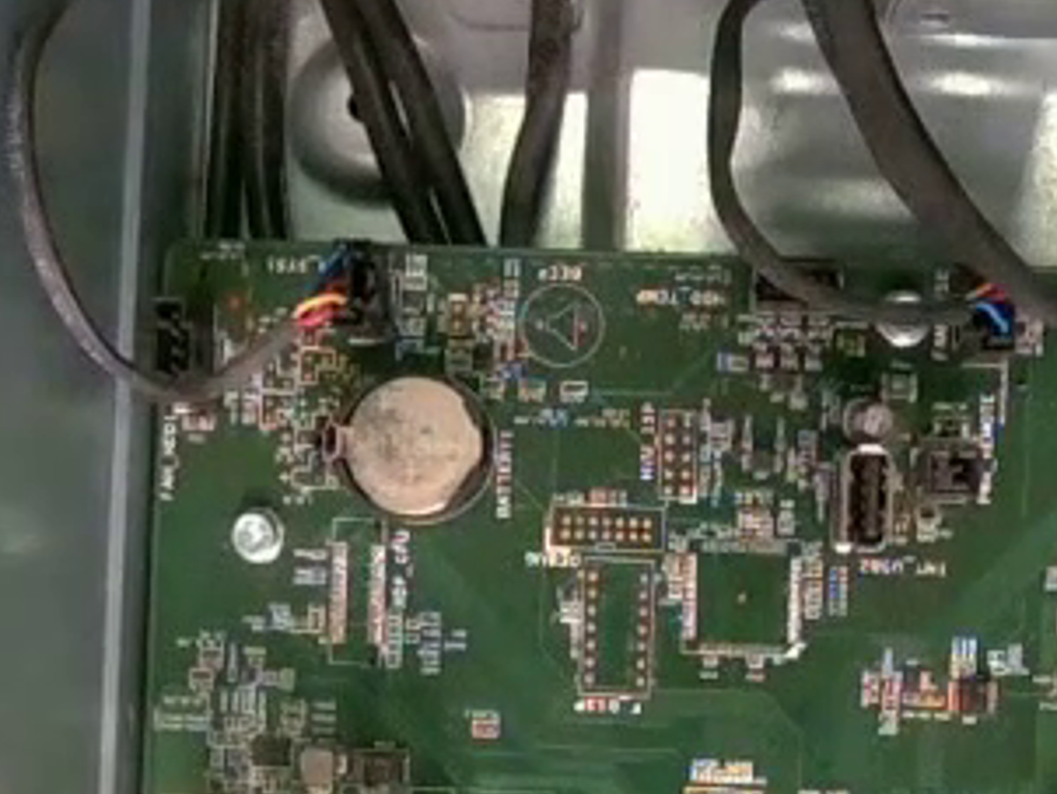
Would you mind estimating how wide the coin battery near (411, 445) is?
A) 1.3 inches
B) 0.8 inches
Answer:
B
